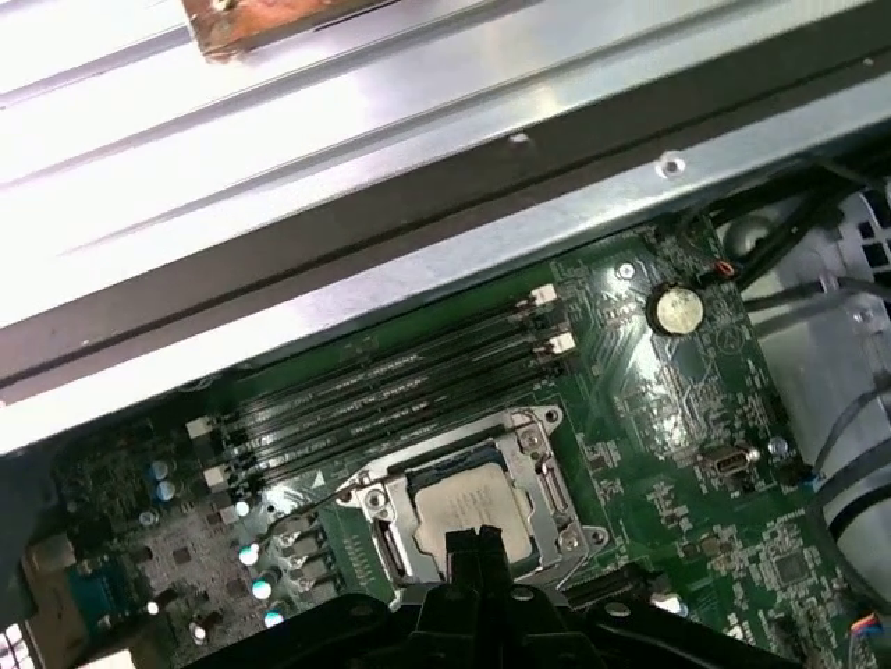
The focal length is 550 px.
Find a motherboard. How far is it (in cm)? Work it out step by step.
Position in the image: (582, 404)
Opposite edges: (76, 443), (794, 444)
Size in the image = sqrt((794 - 76)**2 + (444 - 443)**2) = 718 px
True size ~ 30.9 cm
Distance from the camera = focal length * true size / size in the image = 550 * 30.9 / 718 = 23.7 cm
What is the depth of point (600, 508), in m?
0.237
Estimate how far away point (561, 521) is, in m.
0.233
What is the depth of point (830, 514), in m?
0.249
